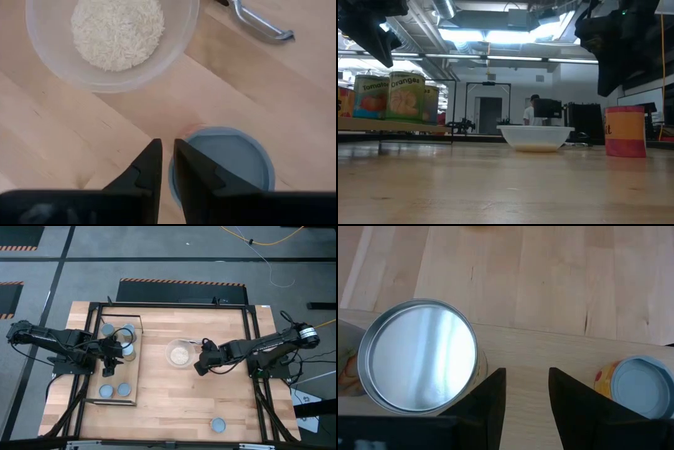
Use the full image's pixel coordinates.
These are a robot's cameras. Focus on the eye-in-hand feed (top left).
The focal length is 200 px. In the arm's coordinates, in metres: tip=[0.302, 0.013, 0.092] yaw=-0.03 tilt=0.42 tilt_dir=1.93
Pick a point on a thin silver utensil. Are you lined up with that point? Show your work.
Thin silver utensil: at (260, 23)
Spot straight below the gripper: (178, 132)
Error right in the picture ≈ 0.084 m
Error up in the picture ≈ 0.112 m
Picture right, in the arm's axes = (cos(yaw), sin(yaw)) = (cos(-0.03), sin(-0.03)) = (1.000, -0.030)
Picture up, in the arm's axes = (-sin(yaw), cos(yaw)) = (0.030, 1.000)
Move = error right * picture right + error up * picture up = 0.084 * (1.000, -0.030) + 0.112 * (0.030, 1.000) = (0.087, 0.109) m
New position = tip + move = (0.302, 0.013) + (0.087, 0.109) = (0.389, 0.122) m
Length of the move = sqrt(0.087^2 + 0.109^2) = 0.139 m
Lined up (within 0.02 m)? 0.139 >= 0.02, so no
